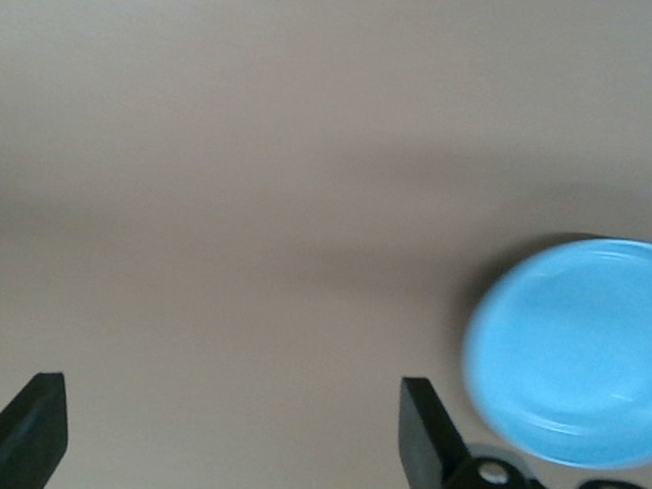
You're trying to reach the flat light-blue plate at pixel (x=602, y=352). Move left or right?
right
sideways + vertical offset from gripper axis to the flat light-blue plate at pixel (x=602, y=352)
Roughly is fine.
You'd move 28 centimeters right and 11 centimeters down.
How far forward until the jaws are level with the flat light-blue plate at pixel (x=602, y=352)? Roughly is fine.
Around 28 centimeters forward.
